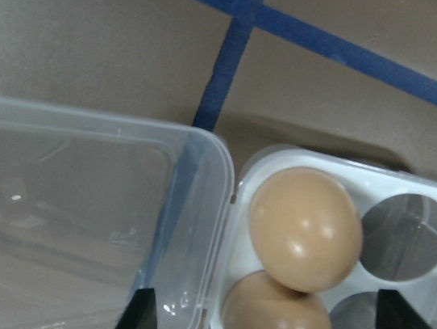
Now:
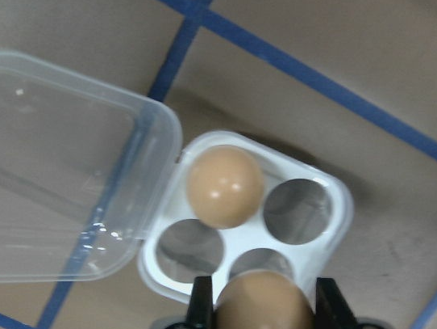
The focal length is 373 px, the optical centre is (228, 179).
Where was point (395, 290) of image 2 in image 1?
out of view
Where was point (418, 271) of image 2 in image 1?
out of view
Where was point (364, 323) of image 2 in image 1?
on the gripper
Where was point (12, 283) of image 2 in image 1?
out of view
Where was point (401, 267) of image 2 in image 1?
out of view
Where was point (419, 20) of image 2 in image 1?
out of view
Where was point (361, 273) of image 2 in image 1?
out of view
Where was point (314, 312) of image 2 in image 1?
on the gripper
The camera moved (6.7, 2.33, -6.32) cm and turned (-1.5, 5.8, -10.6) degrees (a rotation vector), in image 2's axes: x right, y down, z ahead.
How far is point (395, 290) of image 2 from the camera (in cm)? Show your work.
In image 1: out of view, so can't triangulate
Estimated depth ≈ 28.9 cm
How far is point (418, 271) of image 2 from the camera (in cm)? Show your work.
In image 1: out of view, so can't triangulate
Estimated depth ≈ 28.6 cm
